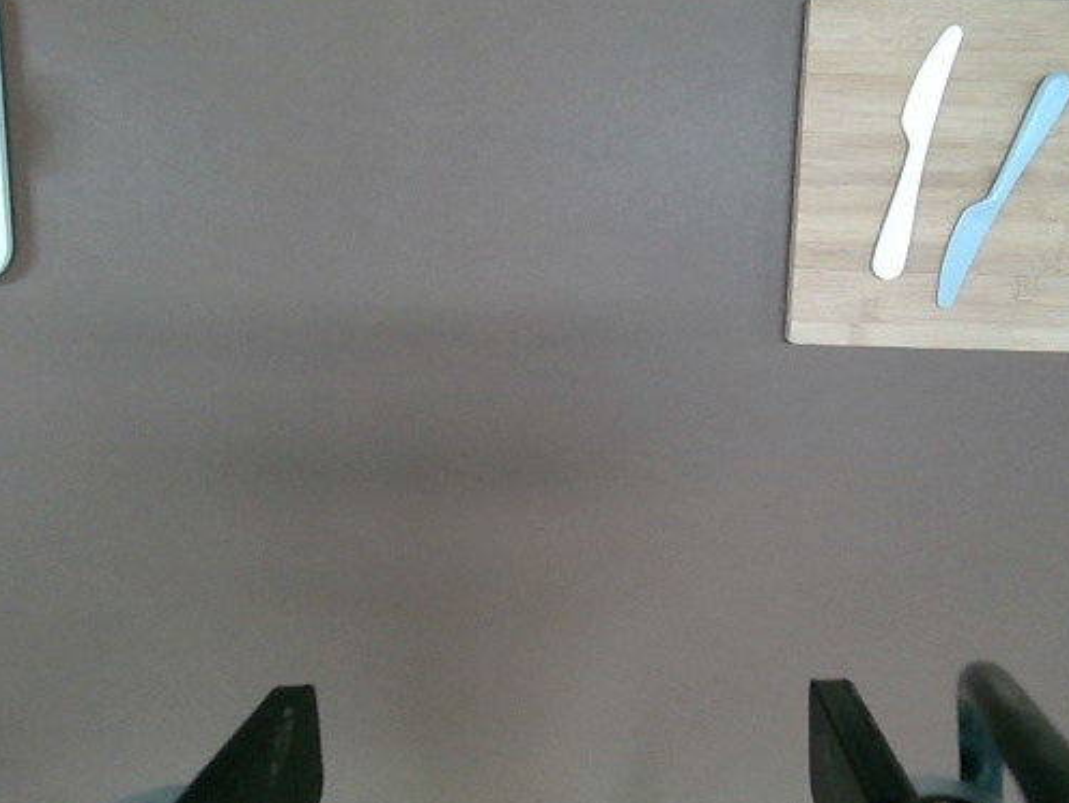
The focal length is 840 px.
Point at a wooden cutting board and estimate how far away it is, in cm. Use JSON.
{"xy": [1055, 285], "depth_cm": 59.2}
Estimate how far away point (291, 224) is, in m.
0.601
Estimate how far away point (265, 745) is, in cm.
12.7
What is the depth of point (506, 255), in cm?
60.3
